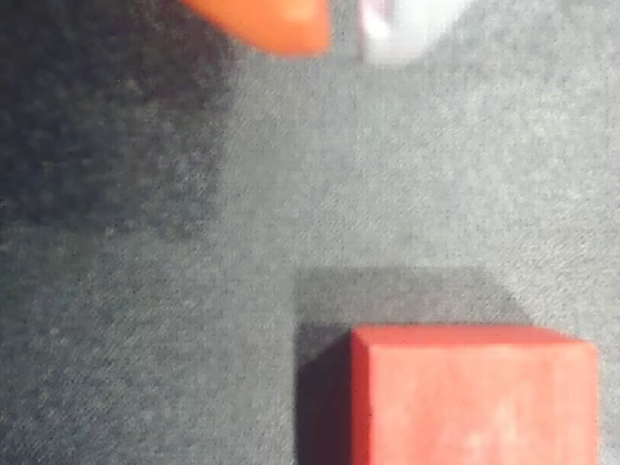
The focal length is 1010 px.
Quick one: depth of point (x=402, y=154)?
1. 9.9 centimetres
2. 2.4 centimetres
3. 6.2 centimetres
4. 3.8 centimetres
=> 1.
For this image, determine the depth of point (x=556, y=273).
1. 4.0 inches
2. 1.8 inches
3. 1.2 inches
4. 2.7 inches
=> 1.
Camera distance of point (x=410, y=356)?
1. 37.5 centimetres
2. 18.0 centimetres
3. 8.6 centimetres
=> 3.
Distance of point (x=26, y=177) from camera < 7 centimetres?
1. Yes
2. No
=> 2.
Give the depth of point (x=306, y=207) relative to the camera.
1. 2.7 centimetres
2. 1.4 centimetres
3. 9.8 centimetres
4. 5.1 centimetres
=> 3.
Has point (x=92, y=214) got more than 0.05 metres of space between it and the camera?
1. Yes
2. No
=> 1.
